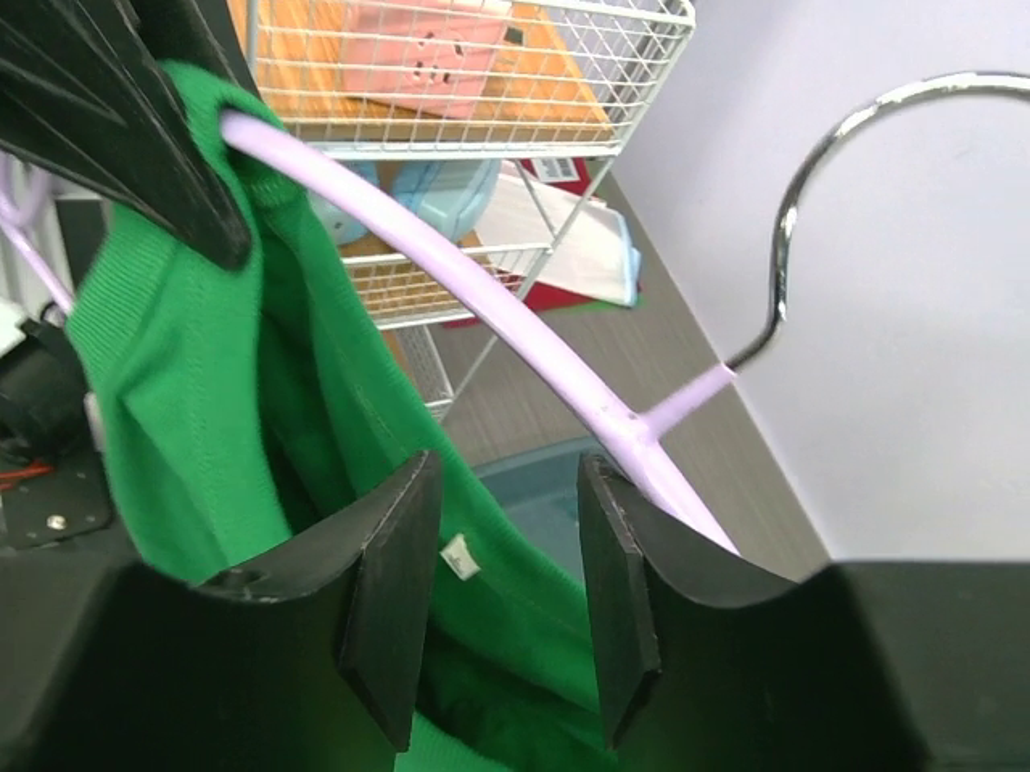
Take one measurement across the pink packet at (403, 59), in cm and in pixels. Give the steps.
Real span ≈ 6.3 cm
Edge pixels: (341, 59), (494, 59)
Span in pixels = 494 - 341 = 153 px
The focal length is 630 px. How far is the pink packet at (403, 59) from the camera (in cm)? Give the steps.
Distance = focal length · real span / span in pixels = 630 · 6.3 / 153 = 25.9 cm
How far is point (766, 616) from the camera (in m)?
0.041
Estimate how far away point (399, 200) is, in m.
0.380
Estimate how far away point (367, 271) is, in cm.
42.2
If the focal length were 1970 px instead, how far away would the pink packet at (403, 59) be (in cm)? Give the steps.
Distance = focal length · real span / span in pixels = 1970 · 6.3 / 153 = 81.1 cm
